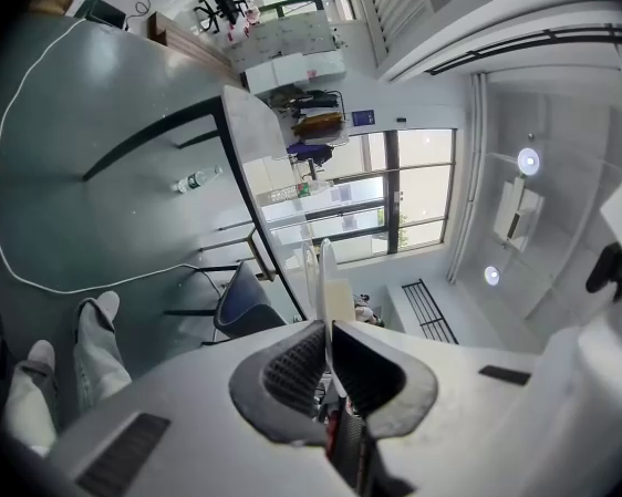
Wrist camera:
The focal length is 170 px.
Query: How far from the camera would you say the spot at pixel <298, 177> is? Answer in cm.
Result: 360.8 cm
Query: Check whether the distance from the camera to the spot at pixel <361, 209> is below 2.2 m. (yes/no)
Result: No
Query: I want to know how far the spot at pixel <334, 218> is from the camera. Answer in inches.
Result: 169.5 in
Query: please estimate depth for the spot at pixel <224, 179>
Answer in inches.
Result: 55.5 in
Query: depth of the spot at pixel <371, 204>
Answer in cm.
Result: 405.3 cm
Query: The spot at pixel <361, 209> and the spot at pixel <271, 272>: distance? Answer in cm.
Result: 353.5 cm
